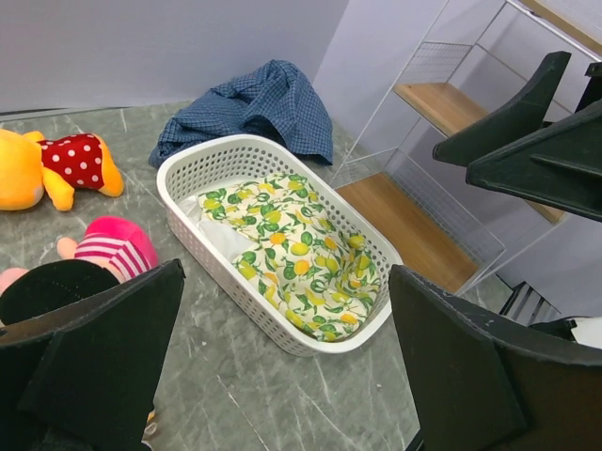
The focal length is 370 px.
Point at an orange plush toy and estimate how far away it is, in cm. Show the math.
Position in the image: (36, 163)
Edges: (61, 138), (61, 209)
Apparent size = 209 - 138 = 71 px
True size ≈ 9.3 cm
Distance from the camera = focal length × true size / apparent size = 370 × 9.3 / 71 = 48.5 cm
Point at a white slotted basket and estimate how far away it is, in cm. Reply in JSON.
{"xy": [224, 162], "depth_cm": 59.1}
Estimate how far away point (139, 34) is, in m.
0.599
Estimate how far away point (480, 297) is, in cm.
71.0
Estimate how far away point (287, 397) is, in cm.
44.6
